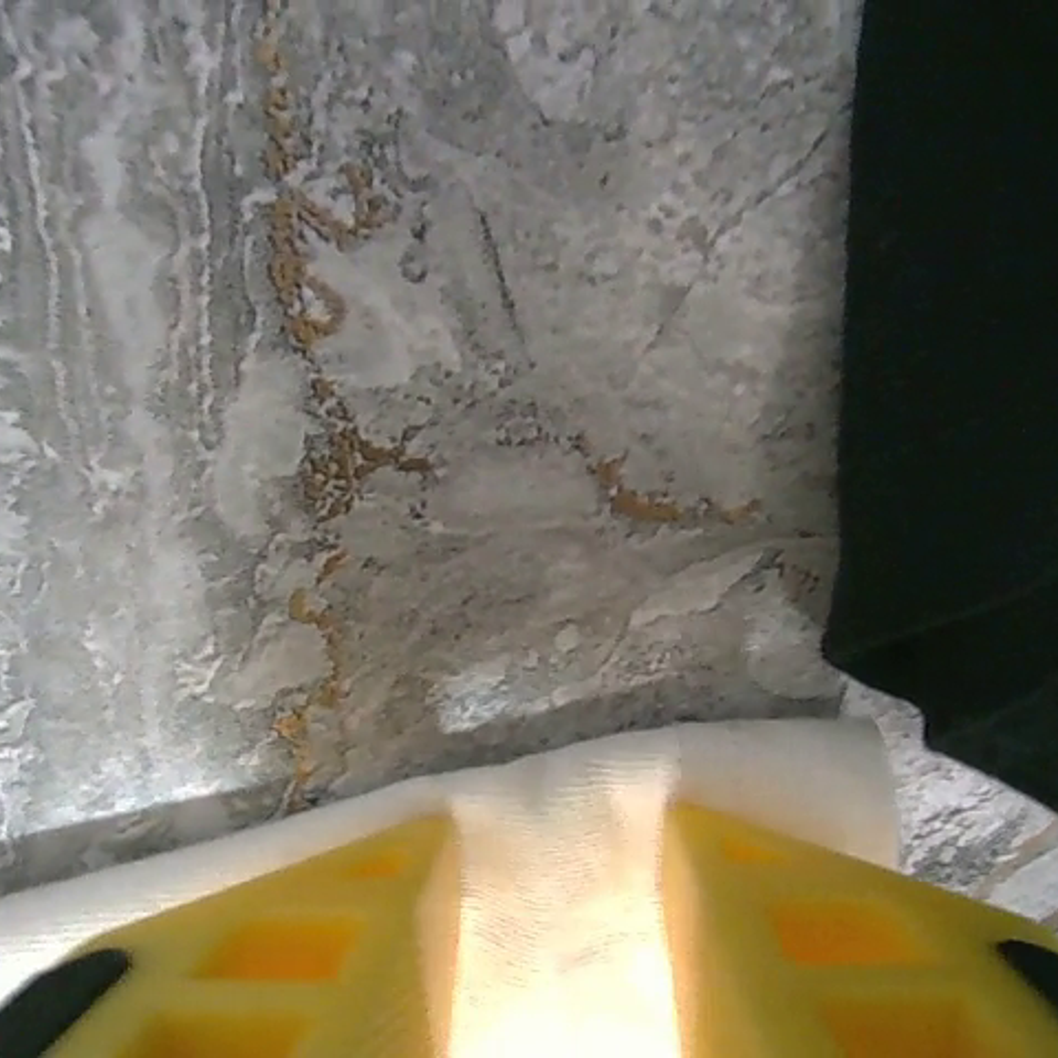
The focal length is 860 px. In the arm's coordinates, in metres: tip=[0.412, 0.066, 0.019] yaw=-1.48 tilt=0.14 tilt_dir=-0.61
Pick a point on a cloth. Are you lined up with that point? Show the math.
Cloth: at (1045, 435)
Where the gripper would land: (561, 855)
Gap right in the image ≈ 0.039 m
Gap up in the image ≈ 0.048 m
Image right, in the arm's axes = (cos(yaw), sin(yaw)) = (cos(-1.48), sin(-1.48)) = (0.091, -0.996)
Image up, in the arm's axes = (-sin(yaw), cos(yaw)) = (0.996, 0.091)
Move = gap right × image right + gap up × image up = 0.039 × (0.091, -0.996) + 0.048 × (0.996, 0.091) = (0.051, -0.034) m
Goal = tip + move = (0.412, 0.066) + (0.051, -0.034) = (0.463, 0.032) m
Length of the move = √(0.051² + (-0.034)²) = 0.061 m
Lined up (within 0.02 m)? 0.061 ≥ 0.02, so no
